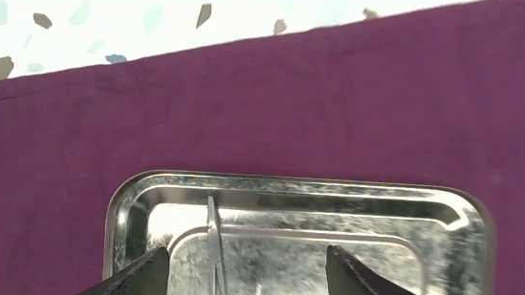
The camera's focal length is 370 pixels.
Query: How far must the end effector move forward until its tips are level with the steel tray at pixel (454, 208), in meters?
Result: Approx. 0.071 m
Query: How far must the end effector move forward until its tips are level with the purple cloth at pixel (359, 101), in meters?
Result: Approx. 0.125 m
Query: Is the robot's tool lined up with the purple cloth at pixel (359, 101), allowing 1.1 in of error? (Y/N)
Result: N
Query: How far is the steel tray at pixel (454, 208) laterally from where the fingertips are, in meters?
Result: Right by 0.130 m
